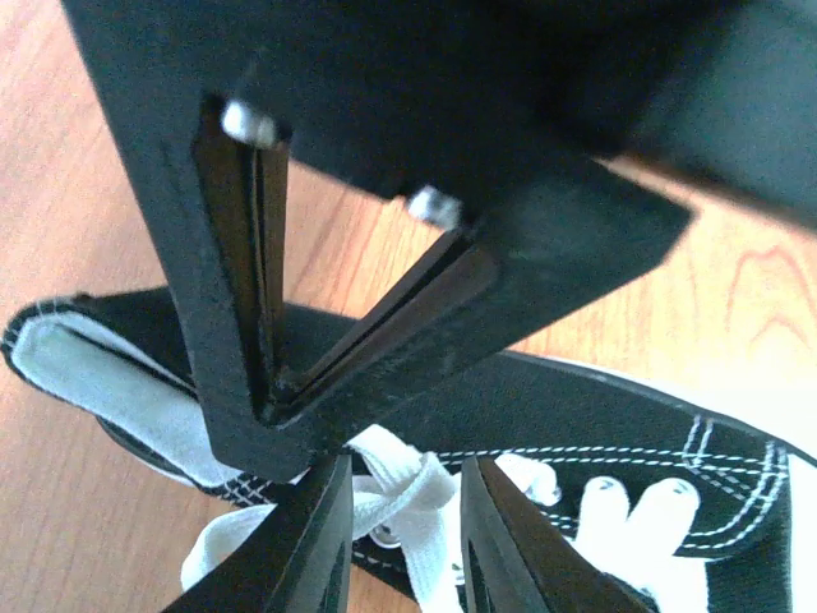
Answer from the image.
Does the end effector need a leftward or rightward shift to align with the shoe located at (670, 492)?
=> right
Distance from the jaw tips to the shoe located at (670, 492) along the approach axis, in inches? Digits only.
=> 0.8
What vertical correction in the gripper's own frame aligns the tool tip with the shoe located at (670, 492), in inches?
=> down by 0.8
